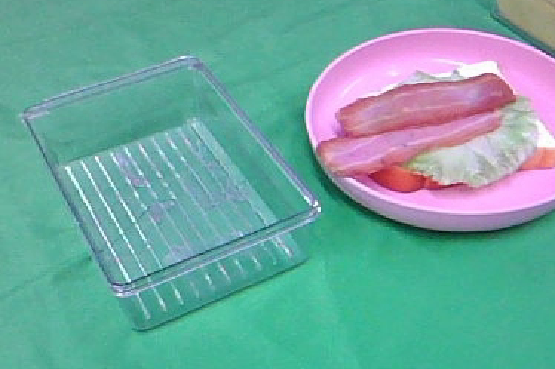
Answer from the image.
Operator: If the camera panned left, would the bacon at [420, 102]'s distance from the centre of the view grow?
[A] yes
[B] no
Robot: A
Operator: Would the NumPy slice img[:, img.shape[1] // 2:] include the bacon?
[A] no
[B] yes
Robot: B
